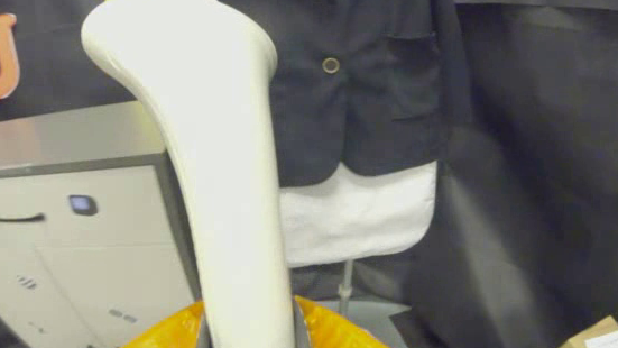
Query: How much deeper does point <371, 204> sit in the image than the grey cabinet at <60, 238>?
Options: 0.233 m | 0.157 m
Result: 0.157 m
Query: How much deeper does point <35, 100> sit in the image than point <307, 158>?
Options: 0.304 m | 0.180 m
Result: 0.304 m
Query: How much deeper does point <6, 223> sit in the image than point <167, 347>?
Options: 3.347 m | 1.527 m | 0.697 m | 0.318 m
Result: 0.318 m
